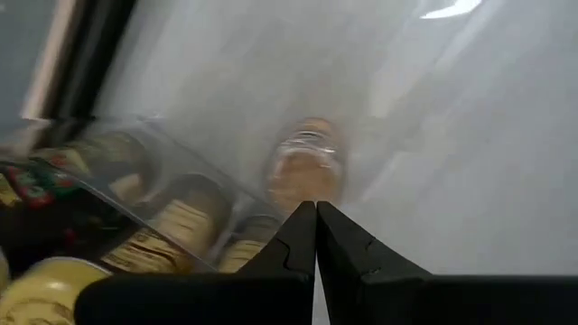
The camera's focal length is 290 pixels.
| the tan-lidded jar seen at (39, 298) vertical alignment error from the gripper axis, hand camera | 0.6 in down |
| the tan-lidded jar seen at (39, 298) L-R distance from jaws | 3.5 in left |
